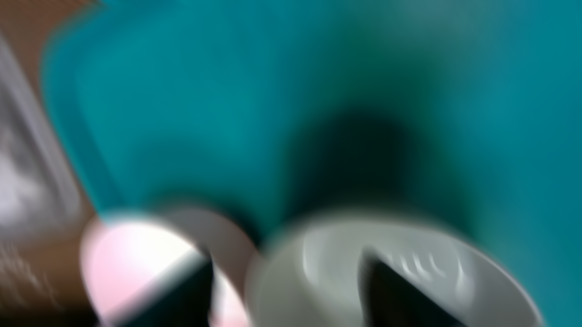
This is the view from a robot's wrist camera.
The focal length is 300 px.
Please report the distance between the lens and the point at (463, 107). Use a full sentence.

Relative to the camera, the point at (463, 107) sits at a depth of 137 millimetres.

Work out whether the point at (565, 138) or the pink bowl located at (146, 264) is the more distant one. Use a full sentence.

In terms of distance to the camera, between the point at (565, 138) and the pink bowl located at (146, 264) the larger belongs to the pink bowl located at (146, 264).

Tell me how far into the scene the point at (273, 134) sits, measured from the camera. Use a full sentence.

Measured from the camera, the point at (273, 134) is 172 millimetres away.

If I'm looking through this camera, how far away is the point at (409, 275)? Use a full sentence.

The distance between the lens and the point at (409, 275) is 158 millimetres.

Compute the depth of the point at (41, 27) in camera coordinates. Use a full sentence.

The image puts the point at (41, 27) at a depth of 209 millimetres.

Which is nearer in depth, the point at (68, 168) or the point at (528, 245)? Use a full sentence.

Out of the point at (68, 168) and the point at (528, 245), closest to the camera is the point at (528, 245).

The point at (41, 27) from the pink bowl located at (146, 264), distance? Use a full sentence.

Taking depth into account, the point at (41, 27) and the pink bowl located at (146, 264) are 185 millimetres apart.

